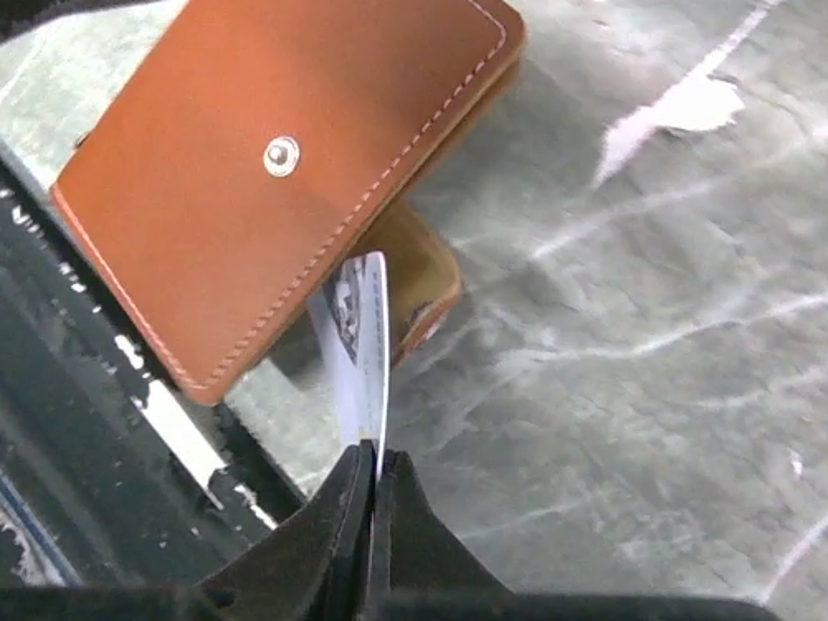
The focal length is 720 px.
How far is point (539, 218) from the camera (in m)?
0.158
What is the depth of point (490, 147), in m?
0.160
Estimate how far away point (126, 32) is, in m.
0.187
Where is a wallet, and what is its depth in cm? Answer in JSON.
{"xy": [319, 75], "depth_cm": 15.0}
